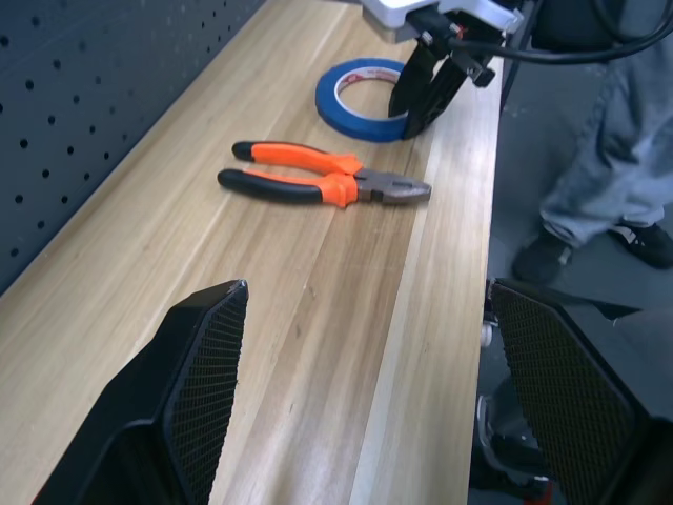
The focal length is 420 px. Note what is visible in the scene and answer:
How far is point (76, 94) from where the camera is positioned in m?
0.269

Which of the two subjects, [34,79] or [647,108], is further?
[647,108]

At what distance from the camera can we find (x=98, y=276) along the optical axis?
263 mm

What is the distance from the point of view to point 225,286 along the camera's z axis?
0.099 meters

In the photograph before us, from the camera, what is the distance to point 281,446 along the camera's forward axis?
0.208 meters

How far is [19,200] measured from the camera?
251 millimetres

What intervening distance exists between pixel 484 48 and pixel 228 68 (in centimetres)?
25.5

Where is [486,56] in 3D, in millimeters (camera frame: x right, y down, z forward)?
(104, -138, 286)

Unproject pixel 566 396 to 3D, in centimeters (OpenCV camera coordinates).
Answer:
(4.0, 2.5, 7.2)

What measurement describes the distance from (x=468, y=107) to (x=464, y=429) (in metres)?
0.294

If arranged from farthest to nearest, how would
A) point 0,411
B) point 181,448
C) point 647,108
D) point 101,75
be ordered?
1. point 647,108
2. point 101,75
3. point 0,411
4. point 181,448

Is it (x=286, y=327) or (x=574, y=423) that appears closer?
(x=574, y=423)

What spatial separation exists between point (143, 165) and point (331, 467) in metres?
0.260

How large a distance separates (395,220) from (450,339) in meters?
0.095

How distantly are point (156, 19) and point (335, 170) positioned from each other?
0.191 m

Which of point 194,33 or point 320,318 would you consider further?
point 194,33

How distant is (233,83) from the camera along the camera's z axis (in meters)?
0.398

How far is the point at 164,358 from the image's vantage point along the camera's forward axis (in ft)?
0.221

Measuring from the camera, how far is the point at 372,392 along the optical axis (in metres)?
0.224

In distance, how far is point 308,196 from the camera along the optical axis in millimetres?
297

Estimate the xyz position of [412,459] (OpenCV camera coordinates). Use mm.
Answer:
(38, 103, 206)

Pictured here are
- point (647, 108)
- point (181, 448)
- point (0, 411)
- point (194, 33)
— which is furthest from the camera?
point (647, 108)

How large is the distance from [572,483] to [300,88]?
389 mm
